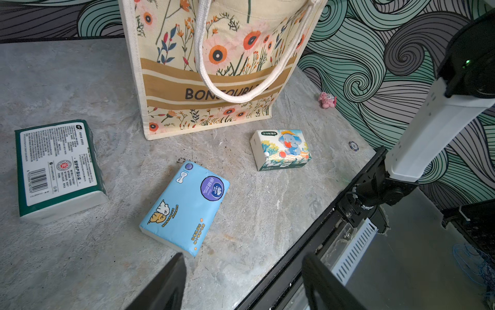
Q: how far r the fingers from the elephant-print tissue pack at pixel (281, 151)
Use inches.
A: 13.8
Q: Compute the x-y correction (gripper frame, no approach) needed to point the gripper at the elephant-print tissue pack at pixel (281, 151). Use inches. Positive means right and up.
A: 3.6, -3.6
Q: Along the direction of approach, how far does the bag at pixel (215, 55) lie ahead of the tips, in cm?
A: 25.2
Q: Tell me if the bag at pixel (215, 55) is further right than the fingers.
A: no
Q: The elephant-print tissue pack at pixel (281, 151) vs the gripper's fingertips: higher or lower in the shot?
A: higher
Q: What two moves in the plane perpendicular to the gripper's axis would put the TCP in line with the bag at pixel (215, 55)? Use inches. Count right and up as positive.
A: -1.8, 3.9
